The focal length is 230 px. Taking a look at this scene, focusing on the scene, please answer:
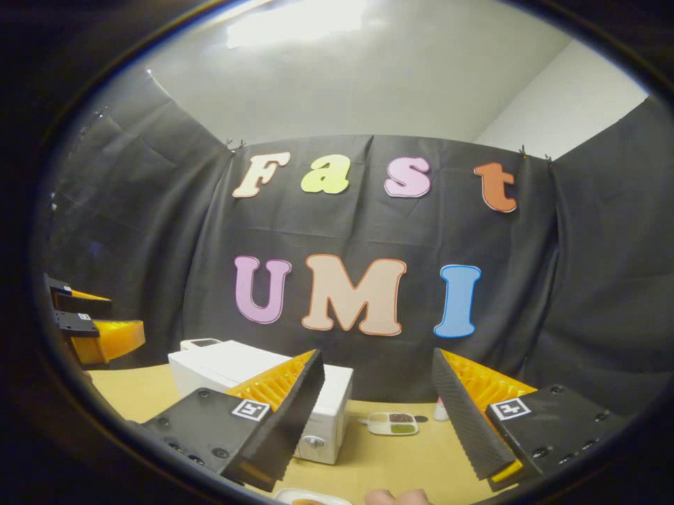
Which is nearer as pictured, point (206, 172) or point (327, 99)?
point (206, 172)

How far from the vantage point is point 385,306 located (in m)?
0.76

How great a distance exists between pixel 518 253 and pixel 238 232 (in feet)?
3.95

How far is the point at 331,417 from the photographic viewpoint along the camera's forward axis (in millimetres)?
302

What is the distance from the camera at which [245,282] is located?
0.92 m

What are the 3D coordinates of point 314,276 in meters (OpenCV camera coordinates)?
(-0.089, 0.104, 0.857)

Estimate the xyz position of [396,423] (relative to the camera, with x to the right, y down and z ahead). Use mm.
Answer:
(151, 624, 505)

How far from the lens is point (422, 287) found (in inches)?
29.19

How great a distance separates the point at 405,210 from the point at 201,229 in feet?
3.37

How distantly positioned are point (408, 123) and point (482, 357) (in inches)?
87.24

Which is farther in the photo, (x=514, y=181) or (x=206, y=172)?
(x=206, y=172)

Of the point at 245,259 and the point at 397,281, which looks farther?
the point at 245,259

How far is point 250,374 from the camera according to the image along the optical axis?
0.43 m

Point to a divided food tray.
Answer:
(392, 423)

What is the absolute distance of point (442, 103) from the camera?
1.40 m

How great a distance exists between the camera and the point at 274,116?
5.982ft

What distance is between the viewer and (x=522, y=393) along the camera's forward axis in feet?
0.19

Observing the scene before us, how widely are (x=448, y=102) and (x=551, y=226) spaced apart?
5.205 feet
